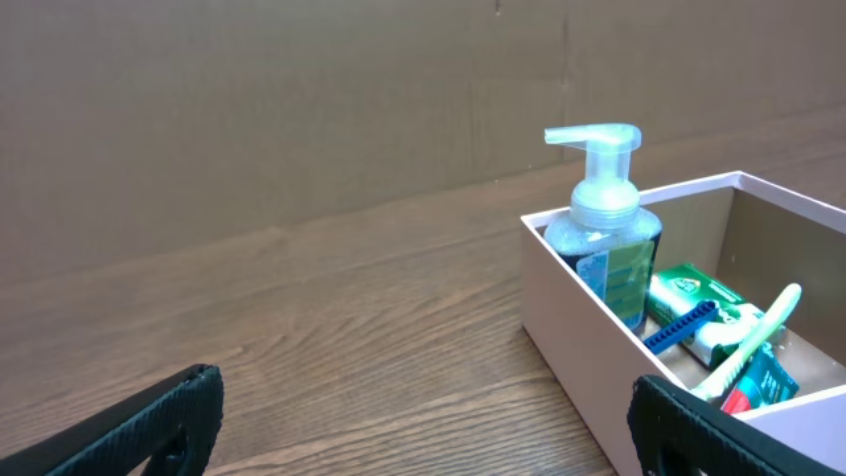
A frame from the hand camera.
Determine the left-right offset of the soap pump bottle seen at (603, 237) from the fingertips. [cm] A rough figure will do. Format: JSON Use signs: + is right.
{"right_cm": 12}
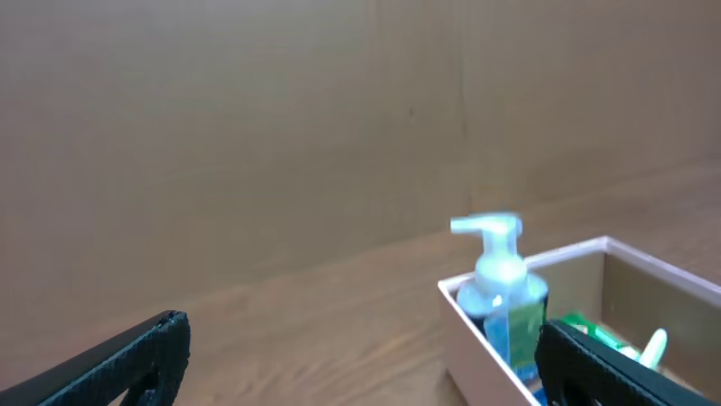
Determine the left-right offset of the soap pump bottle seen at (501, 299) from the fingertips. [cm] A rough figure will do. Format: JSON Count right as positive.
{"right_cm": 12}
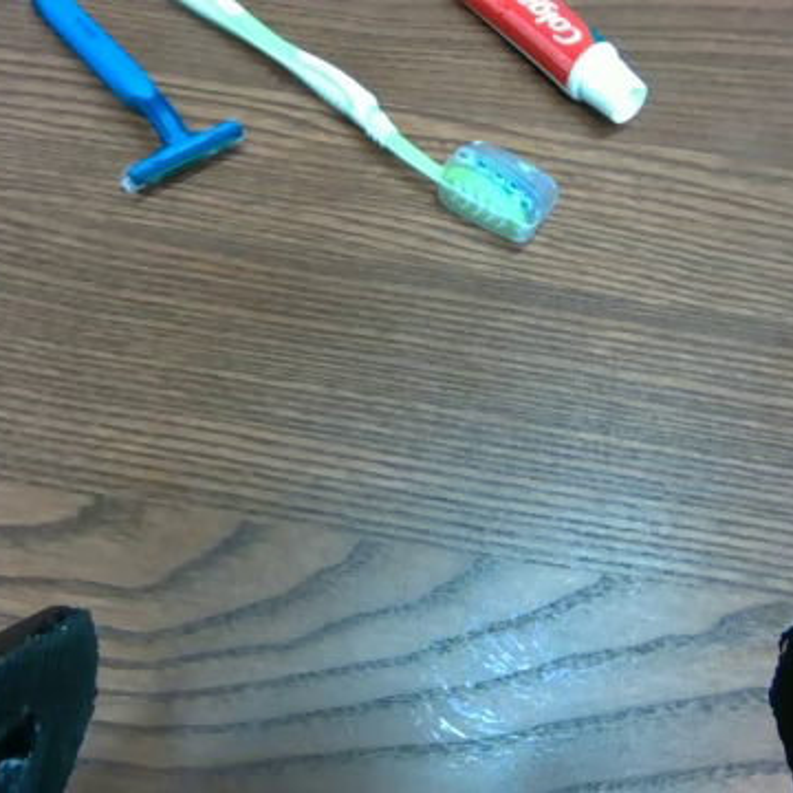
Determine the left-right offset of the toothbrush seen at (496, 188) from the fingertips. [cm] A rough figure will do. Format: JSON Positive means right.
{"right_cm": 2}
